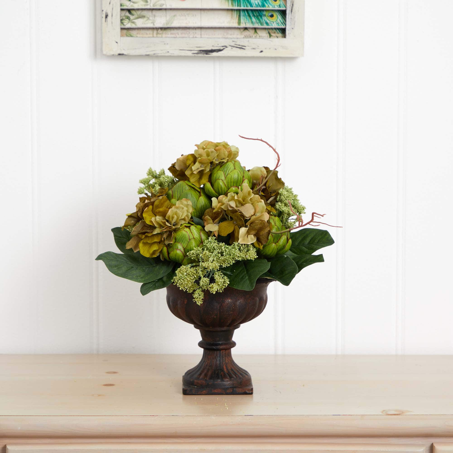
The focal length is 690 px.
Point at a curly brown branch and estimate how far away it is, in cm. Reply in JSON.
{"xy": [301, 223], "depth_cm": 109.2}
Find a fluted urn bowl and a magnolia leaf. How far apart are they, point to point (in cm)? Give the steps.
Fluted urn bowl: at (218, 335), depth ≈ 111.8 cm
Magnolia leaf: at (136, 266), depth ≈ 108.1 cm
Gap in the image plane ≈ 17.3 cm
Depth gap = 111.8 - 108.1 = 3.7 cm
Distance = sqrt(gap in the image plane^2 + depth gap^2) = sqrt(17.3^2 + 3.7^2) = 17.7 cm
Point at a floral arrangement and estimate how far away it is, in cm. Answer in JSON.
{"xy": [215, 226], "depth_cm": 104.3}
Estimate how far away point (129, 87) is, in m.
1.400
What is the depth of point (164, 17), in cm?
137.5
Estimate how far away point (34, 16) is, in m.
1.388
